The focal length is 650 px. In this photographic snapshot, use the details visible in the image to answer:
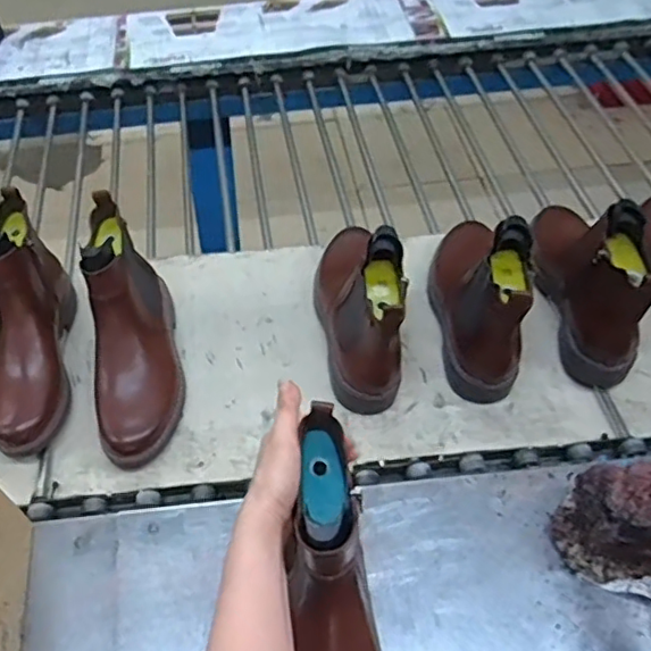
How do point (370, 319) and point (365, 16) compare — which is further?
point (365, 16)

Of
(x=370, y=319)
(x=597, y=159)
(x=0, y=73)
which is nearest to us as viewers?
(x=370, y=319)

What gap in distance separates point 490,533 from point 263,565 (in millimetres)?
268

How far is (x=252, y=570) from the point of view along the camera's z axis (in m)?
0.443

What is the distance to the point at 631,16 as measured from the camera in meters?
1.245

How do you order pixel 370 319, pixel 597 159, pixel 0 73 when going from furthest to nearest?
pixel 0 73 → pixel 597 159 → pixel 370 319

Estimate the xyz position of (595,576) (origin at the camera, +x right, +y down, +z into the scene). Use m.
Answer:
(0.237, 0.222, 0.595)

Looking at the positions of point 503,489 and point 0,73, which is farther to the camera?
point 0,73

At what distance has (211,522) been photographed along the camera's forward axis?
621 mm

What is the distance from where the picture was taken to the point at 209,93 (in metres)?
1.151

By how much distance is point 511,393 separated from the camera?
0.763m

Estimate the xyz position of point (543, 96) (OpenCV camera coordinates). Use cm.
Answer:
(36.3, -38.5, 114.2)

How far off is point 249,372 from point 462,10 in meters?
0.878

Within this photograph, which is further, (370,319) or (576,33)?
(576,33)

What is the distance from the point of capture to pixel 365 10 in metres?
1.256

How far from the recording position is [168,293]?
810mm

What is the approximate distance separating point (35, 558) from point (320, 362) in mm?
376

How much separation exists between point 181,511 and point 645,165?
2.768 feet

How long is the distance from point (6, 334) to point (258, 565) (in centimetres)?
41.5

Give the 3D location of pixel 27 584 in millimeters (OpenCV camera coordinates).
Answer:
(-273, 238, 569)

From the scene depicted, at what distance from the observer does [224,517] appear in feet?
2.051

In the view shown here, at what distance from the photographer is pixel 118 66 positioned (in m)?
1.147

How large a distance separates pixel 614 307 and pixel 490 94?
1.847 feet
